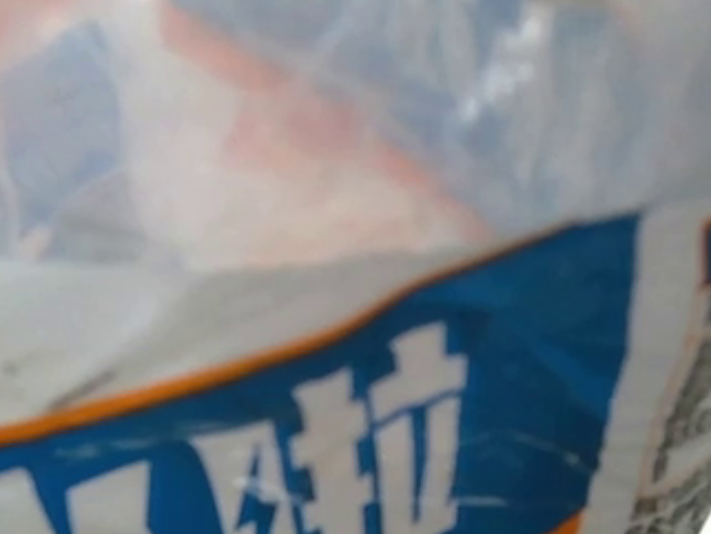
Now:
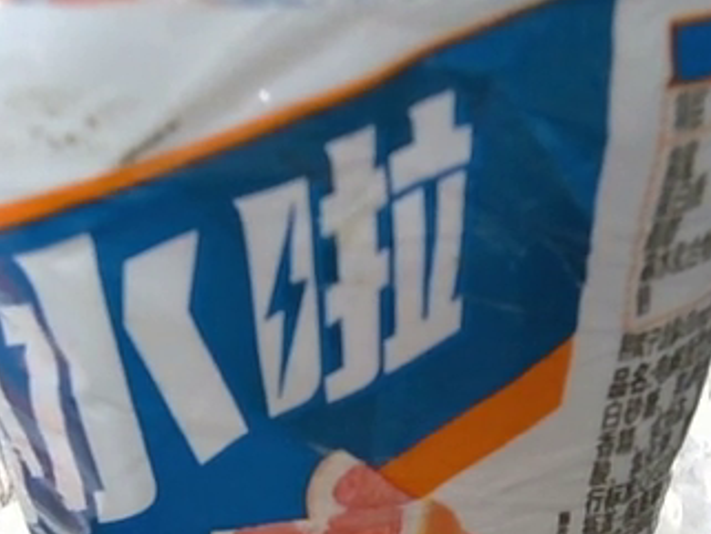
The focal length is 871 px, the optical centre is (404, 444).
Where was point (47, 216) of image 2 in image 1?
moved
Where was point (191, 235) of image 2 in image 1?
moved
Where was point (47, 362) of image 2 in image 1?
moved
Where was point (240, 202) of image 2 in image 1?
moved
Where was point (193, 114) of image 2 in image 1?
moved
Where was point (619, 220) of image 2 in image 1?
moved
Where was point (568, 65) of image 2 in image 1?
moved
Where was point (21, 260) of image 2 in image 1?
moved
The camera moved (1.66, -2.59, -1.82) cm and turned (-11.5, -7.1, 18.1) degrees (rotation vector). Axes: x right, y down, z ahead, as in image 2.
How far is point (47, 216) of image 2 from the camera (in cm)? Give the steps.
In image 1: it moved, so can't triangulate
Depth ≈ 4.4 cm
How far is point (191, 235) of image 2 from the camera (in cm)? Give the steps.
In image 1: it moved, so can't triangulate
Depth ≈ 4.4 cm
